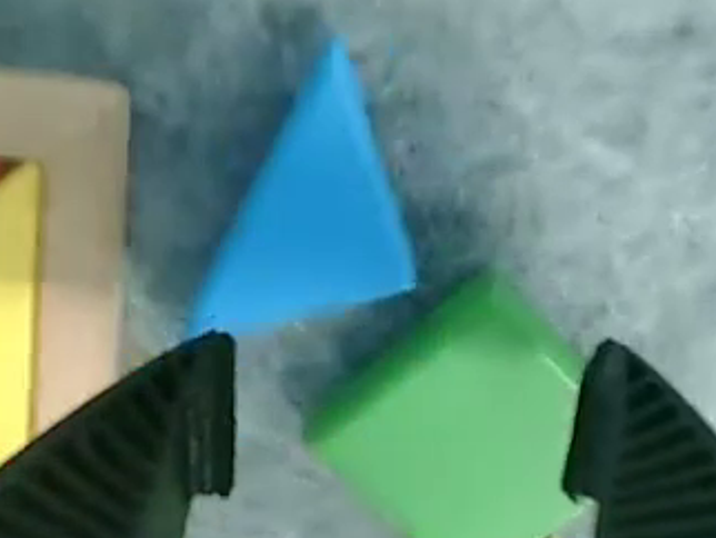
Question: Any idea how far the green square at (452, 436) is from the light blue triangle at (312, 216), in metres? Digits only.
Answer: 0.038

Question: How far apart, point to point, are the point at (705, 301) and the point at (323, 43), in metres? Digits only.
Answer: 0.064

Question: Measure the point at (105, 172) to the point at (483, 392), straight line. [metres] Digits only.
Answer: 0.058

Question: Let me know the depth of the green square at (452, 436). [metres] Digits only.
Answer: 0.141

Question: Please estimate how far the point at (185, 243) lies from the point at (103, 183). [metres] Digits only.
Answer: 0.016

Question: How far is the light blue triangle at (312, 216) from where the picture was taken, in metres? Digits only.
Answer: 0.126

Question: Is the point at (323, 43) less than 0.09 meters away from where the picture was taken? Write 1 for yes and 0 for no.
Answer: 0

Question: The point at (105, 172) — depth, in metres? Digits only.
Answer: 0.127

